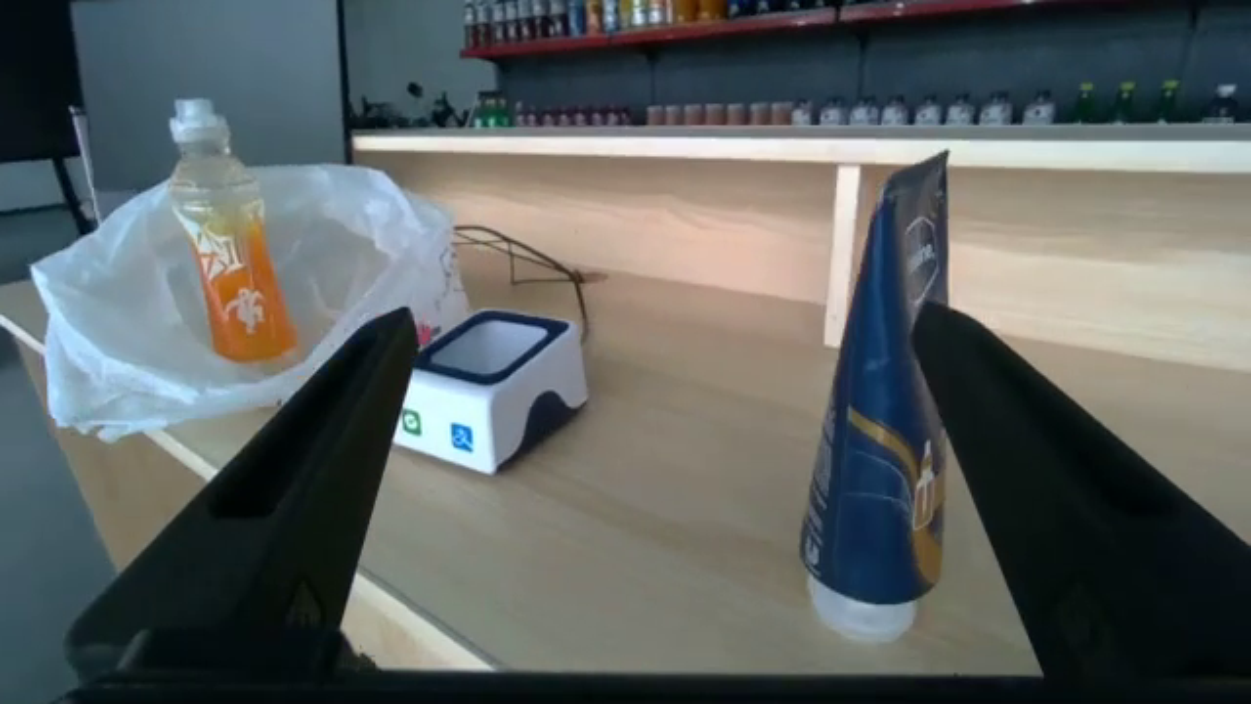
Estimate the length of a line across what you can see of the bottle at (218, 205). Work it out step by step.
Real size: about 21.8 cm
Edges: (188, 100), (263, 361)
Size in the image = sqrt((263 - 188)^2 + (361 - 100)^2) = 272 px
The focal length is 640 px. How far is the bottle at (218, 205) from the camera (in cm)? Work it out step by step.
Depth = focal length * real size / size in the image = 640 * 21.8 / 272 = 51.3 cm
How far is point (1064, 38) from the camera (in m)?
1.588
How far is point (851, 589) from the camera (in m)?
0.255
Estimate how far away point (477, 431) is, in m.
0.389
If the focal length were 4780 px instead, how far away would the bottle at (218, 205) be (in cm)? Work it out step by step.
Depth = focal length * real size / size in the image = 4780 * 21.8 / 272 = 383.1 cm
